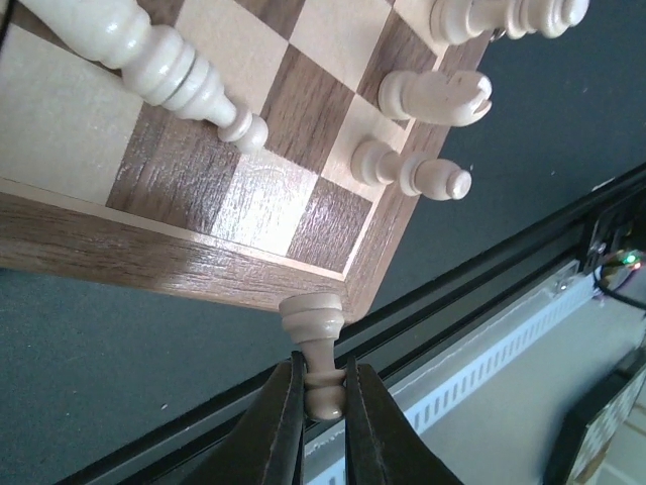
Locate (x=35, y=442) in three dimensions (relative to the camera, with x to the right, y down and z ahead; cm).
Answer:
(-9.8, 6.7, 13.3)

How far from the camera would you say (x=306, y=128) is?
0.127m

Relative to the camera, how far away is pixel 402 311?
236 millimetres

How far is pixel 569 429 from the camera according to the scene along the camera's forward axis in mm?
577

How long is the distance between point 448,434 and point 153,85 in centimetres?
34.8

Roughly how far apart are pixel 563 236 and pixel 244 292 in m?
0.320

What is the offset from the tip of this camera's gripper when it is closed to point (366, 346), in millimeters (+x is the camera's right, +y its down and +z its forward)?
(24, 24, 131)

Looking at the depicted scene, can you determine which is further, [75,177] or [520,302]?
[520,302]

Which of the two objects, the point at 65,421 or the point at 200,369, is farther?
the point at 200,369

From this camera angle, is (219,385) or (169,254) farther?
(219,385)

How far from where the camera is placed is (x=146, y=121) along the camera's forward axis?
0.098 m

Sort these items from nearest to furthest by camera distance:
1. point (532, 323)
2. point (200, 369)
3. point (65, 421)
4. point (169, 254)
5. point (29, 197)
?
point (29, 197) < point (169, 254) < point (65, 421) < point (200, 369) < point (532, 323)

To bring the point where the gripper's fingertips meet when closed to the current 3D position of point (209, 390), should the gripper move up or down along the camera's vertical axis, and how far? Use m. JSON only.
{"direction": "down", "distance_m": 0.029}

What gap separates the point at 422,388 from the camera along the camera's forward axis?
27.5 cm

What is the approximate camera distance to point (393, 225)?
169 mm

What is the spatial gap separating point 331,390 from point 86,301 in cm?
8.9

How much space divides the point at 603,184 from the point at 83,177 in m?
0.423

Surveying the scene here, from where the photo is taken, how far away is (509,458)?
18.45 inches

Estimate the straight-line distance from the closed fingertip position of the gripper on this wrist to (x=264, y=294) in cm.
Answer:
5.2

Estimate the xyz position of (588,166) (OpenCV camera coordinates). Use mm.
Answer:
(225, -67, 333)

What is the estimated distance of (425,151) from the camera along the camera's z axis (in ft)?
0.545

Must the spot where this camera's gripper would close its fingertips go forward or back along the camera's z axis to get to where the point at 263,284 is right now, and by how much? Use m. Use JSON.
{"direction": "forward", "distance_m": 0.042}

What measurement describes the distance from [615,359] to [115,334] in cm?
77.3

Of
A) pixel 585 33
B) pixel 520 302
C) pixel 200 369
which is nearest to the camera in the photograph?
pixel 200 369

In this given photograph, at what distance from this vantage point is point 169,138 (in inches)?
4.05

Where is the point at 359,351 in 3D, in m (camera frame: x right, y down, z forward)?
(0.020, 0.060, 0.224)

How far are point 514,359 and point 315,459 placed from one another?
0.226m
